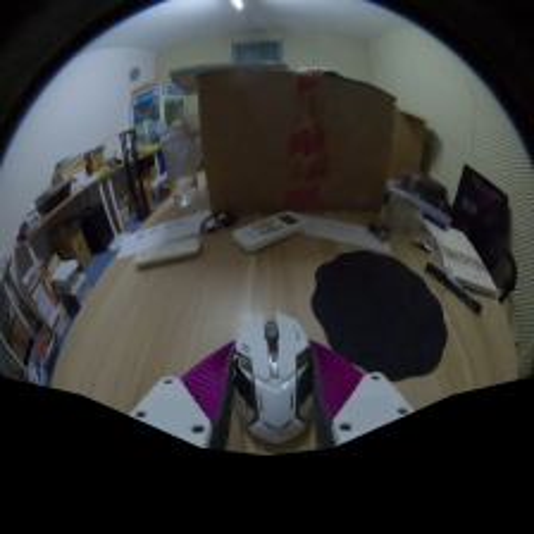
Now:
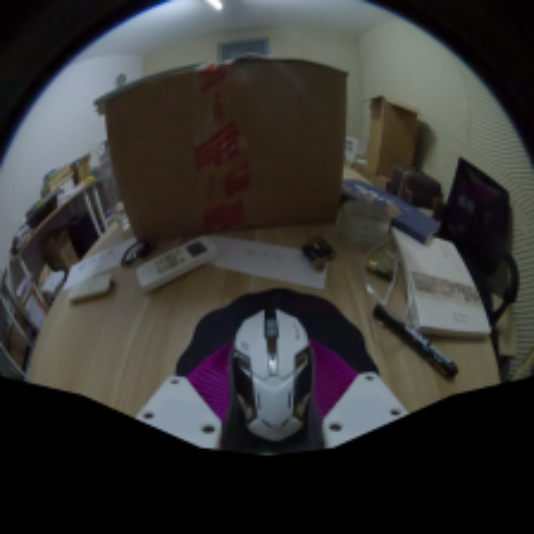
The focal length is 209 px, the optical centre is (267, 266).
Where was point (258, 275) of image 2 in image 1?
[344, 242]
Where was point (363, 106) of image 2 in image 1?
hidden
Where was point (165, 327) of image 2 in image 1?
[285, 278]
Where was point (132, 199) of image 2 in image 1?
[217, 172]
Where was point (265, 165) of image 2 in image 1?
[340, 160]
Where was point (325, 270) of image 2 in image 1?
[388, 241]
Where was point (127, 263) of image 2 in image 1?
[209, 230]
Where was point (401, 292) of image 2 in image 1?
[438, 258]
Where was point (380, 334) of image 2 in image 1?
[433, 282]
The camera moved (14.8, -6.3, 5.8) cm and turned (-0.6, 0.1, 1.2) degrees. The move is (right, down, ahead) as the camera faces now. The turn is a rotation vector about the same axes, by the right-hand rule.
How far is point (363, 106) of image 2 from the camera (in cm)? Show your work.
In image 1: hidden, so can't triangulate
Depth by eye ~ 240.8 cm
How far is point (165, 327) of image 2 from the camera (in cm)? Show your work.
In image 1: (285, 278)
Lens distortion: too large to triangulate
Depth by eye ~ 22.6 cm
